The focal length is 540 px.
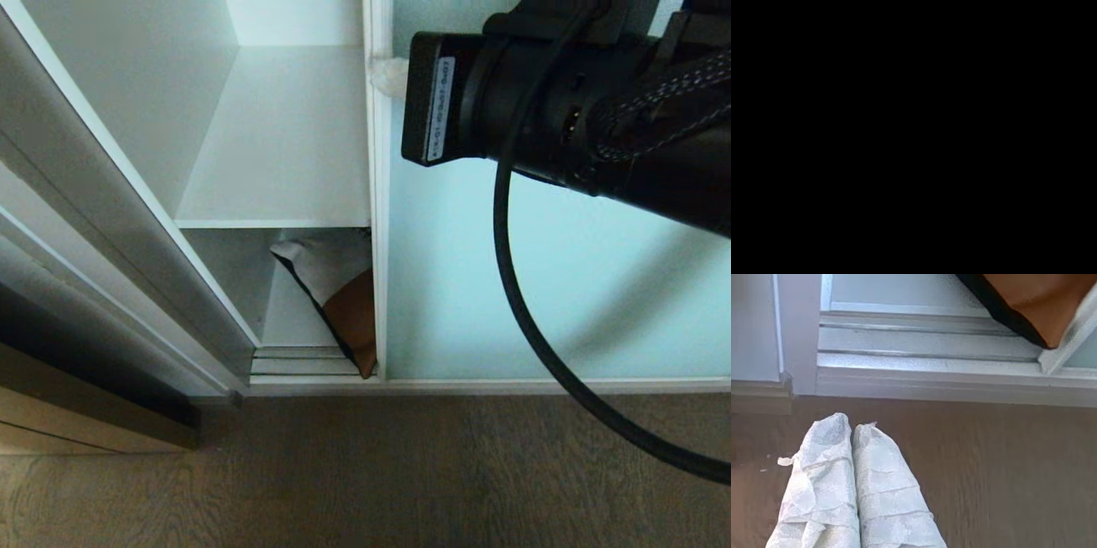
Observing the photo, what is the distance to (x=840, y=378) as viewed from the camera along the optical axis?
75.6 centimetres

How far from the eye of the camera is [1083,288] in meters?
0.70

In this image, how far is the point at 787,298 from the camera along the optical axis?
567 mm

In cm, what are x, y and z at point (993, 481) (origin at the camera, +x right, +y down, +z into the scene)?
(10.6, 9.9, 78.3)

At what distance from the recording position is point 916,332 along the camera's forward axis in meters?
0.78

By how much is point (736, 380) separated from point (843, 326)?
0.17 m

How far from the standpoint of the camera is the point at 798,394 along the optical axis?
2.530 ft

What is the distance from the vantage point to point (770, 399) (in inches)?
28.61

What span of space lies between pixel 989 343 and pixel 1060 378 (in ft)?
0.35

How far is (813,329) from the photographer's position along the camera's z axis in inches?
24.98

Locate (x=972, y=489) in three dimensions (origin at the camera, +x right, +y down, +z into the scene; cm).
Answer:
(7.7, 11.0, 77.1)

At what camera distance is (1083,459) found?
0.83m

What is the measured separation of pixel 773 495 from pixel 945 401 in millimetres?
287

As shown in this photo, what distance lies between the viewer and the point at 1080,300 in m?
0.69

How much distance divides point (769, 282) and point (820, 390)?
26.6 centimetres

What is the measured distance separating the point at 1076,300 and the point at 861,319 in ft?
0.88

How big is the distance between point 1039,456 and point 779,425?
37.0 centimetres

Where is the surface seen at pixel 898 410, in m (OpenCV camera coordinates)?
(-0.025, 0.001, 0.799)
